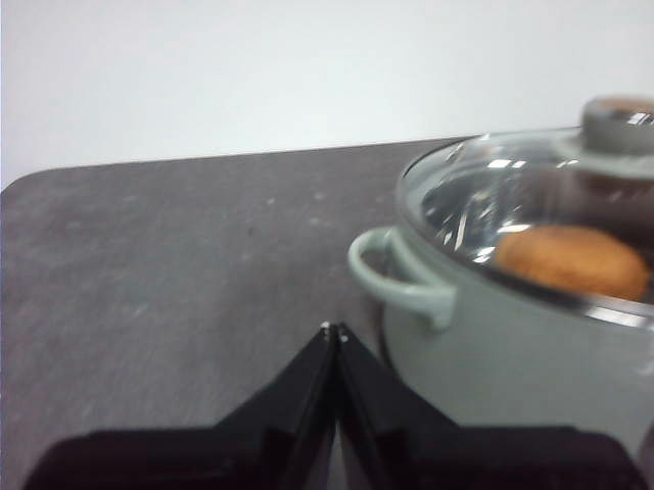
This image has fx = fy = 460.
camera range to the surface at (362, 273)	24.0 centimeters
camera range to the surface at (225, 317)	40.2 centimeters
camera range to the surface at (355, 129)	78.5 centimeters
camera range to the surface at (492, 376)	22.6 centimeters
